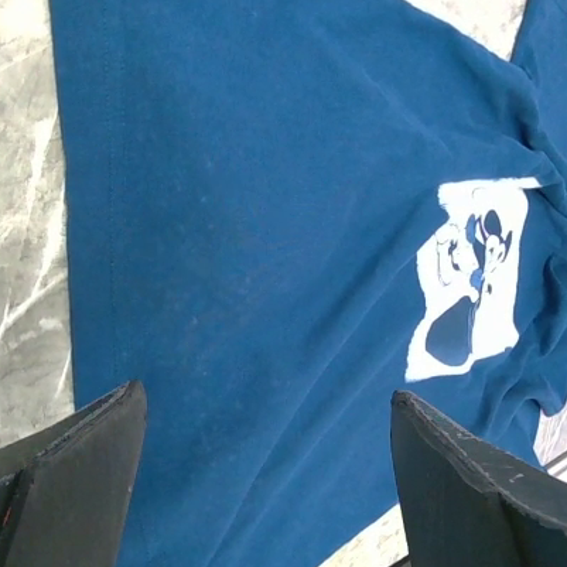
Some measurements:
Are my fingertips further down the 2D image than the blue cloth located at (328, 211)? Yes.
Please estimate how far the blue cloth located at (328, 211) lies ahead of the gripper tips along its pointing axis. 168 millimeters.
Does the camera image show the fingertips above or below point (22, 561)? Above.
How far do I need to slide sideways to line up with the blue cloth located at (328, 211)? 26 millimeters to the right.
